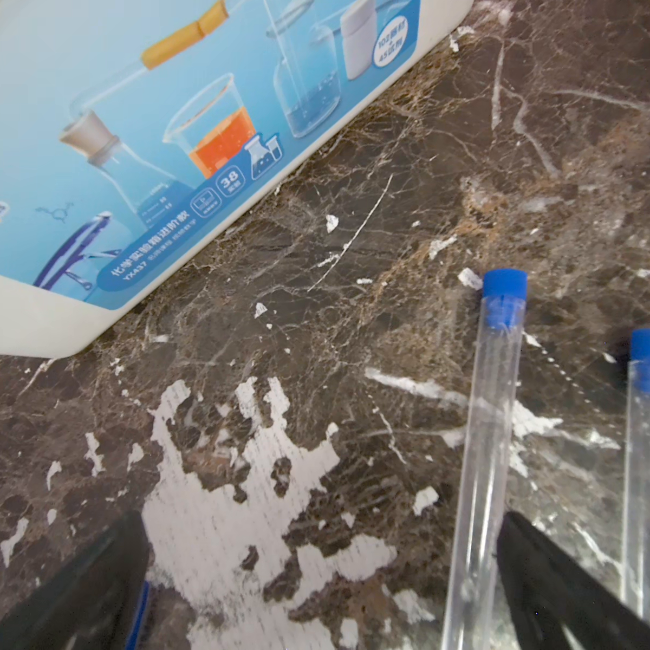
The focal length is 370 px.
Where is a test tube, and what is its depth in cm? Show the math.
Position in the image: (500, 335)
Edge pixels: (464, 457), (508, 462)
Apparent size = √((508 − 464)² + (462 − 457)²) = 44 px
Real size ≈ 1.6 cm
Distance = focal length × real size / apparent size = 370 × 1.6 / 44 = 13.5 cm
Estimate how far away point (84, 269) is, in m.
0.143
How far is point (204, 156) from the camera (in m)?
0.137
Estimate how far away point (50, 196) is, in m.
0.113
